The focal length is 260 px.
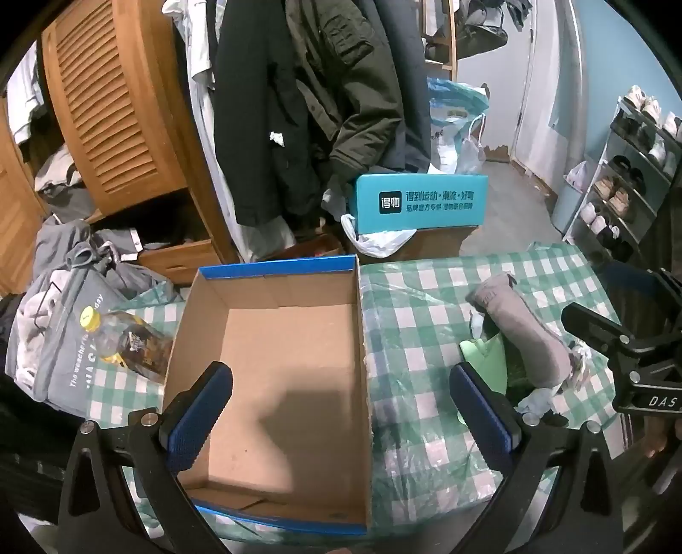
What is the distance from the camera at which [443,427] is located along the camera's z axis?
28.9 centimetres

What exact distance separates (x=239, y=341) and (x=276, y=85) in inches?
20.04

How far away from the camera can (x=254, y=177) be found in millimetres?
519

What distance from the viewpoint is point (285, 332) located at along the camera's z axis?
38.9 centimetres

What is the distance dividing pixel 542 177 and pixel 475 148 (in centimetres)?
134.3

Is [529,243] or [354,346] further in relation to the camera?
[529,243]

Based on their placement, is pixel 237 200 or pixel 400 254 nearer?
pixel 237 200

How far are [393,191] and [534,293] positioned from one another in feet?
1.20

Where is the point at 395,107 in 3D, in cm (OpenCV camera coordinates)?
(10.8, -34.7, 40.9)

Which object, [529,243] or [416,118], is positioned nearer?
[416,118]

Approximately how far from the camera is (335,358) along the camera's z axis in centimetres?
36.0

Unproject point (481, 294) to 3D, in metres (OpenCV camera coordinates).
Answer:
(0.225, 0.012, 0.374)

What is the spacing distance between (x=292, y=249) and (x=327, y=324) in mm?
494

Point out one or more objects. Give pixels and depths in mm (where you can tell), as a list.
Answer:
- teal box [420,200]: 551 mm
- open cardboard shoebox [294,367]: 356 mm
- wooden wardrobe [115,107]
- green checked tablecloth [426,307]: 405 mm
- shoe rack [631,171]
- plastic bottle [124,341]: 244 mm

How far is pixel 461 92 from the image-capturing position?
41.4cm

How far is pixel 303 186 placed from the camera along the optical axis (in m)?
0.57

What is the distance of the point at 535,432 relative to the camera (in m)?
0.05

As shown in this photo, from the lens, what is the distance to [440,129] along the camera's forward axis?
19.44 inches
